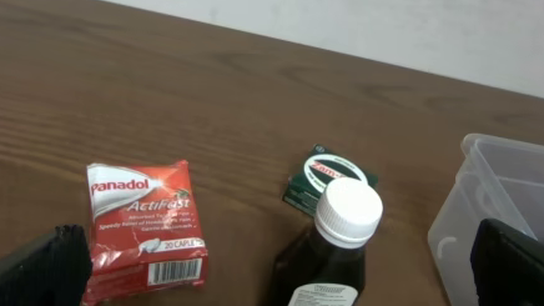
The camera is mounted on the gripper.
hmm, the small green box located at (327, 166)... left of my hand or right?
The answer is right.
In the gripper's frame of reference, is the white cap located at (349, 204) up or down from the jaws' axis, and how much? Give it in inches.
In the tool frame, the vertical correction needed to align with the white cap located at (349, 204) is 2.3 in down.
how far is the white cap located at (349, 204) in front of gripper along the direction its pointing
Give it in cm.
Looks like 8.2 cm.
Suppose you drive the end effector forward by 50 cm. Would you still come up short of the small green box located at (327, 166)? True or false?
false
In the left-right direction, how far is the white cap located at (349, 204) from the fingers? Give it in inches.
My estimate is 1.5 in to the right.
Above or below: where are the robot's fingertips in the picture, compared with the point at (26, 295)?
The robot's fingertips appear above the point at (26, 295) in the picture.
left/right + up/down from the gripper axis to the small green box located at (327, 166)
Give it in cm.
It's 4.8 cm to the right and 13.3 cm down in the gripper's frame.
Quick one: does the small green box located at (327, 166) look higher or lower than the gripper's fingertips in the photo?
The small green box located at (327, 166) is higher in the photo.
